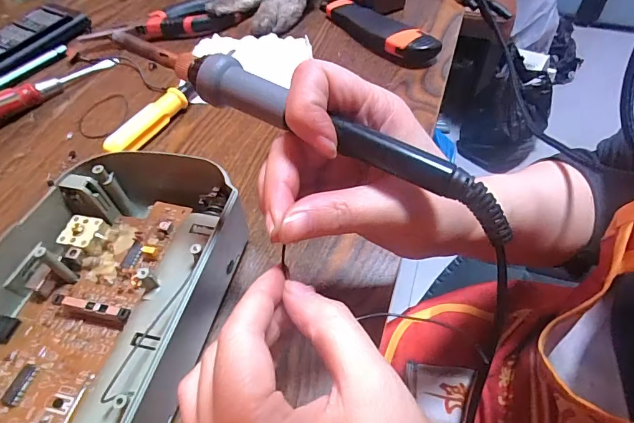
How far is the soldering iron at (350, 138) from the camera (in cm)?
17.9
